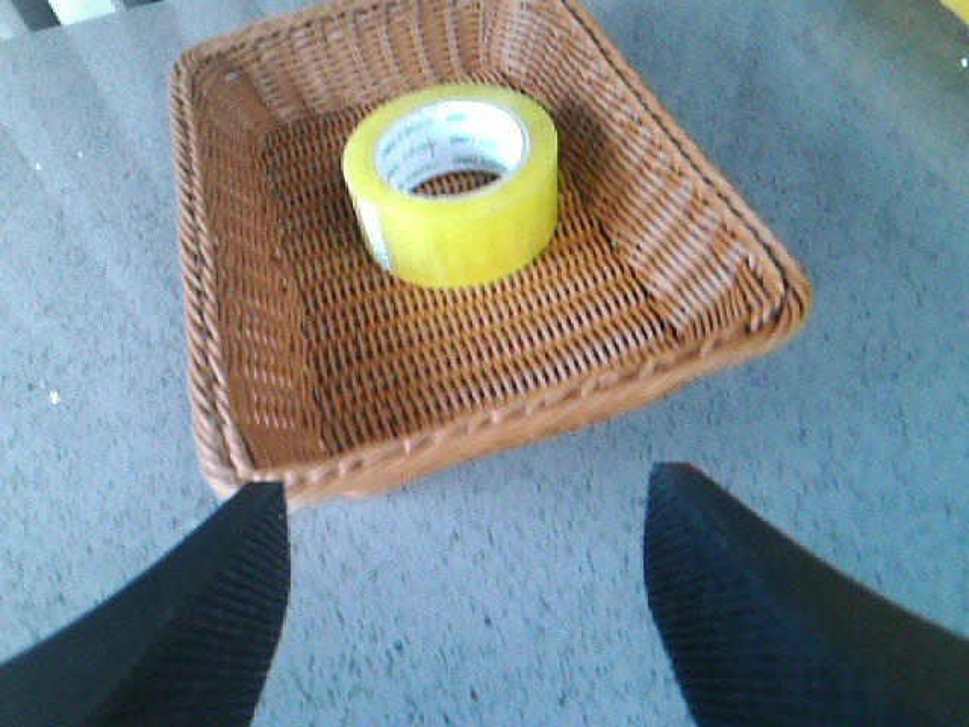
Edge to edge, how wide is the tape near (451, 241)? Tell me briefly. roughly 10.2 centimetres
